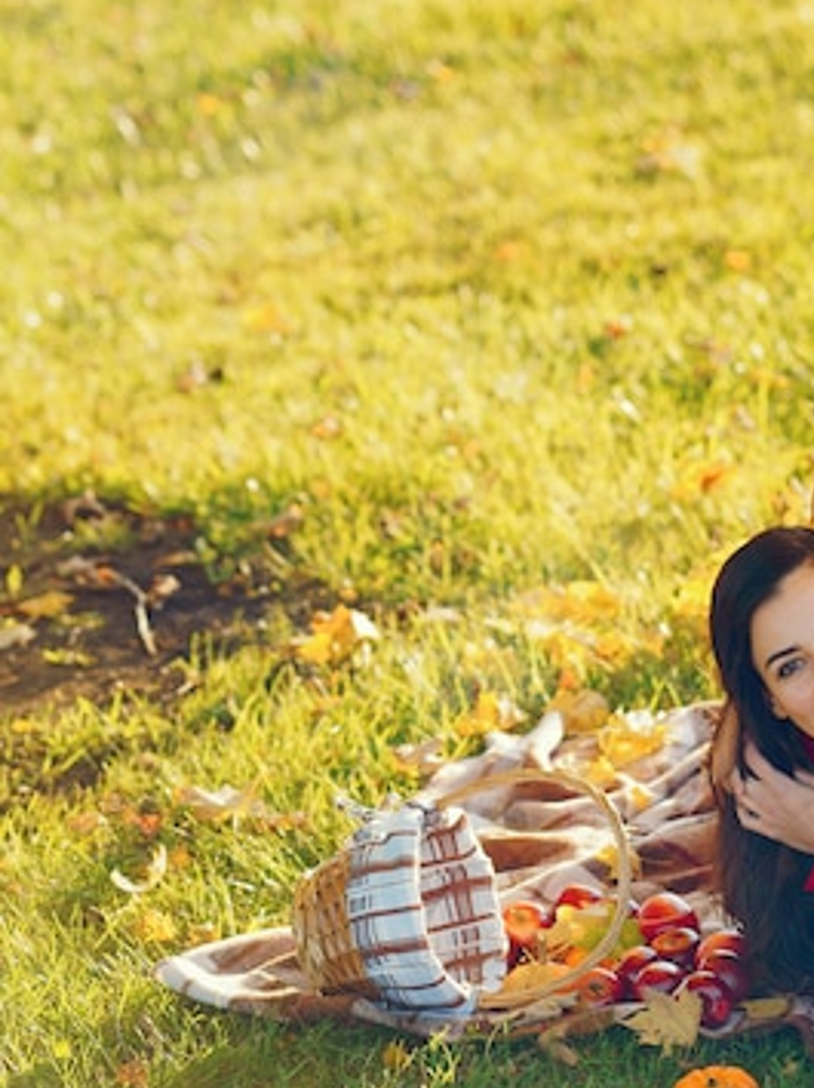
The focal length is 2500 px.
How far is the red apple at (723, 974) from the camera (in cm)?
375.2
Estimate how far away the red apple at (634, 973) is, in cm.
378.9
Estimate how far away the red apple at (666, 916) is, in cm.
394.1
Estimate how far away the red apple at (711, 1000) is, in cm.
369.7
